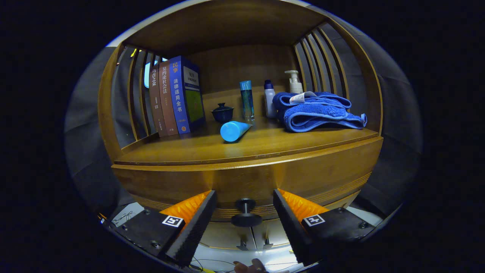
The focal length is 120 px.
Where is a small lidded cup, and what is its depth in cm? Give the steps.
Position in the image: (222, 112)
Edge pixels: (214, 108), (232, 119)
Span in pixels = √((232 - 214)² + (119 - 108)²) = 21 px
Physical span ≈ 6.5 cm
Depth = focal length · physical span / span in pixels = 120 · 6.5 / 21 = 37.1 cm
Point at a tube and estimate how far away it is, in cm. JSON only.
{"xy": [233, 131], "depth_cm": 18.4}
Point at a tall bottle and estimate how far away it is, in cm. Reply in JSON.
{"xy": [247, 99], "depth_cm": 36.6}
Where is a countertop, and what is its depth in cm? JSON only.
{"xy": [212, 145], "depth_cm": 18.4}
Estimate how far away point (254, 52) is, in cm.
37.8
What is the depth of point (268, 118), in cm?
39.1
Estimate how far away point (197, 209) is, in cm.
9.0
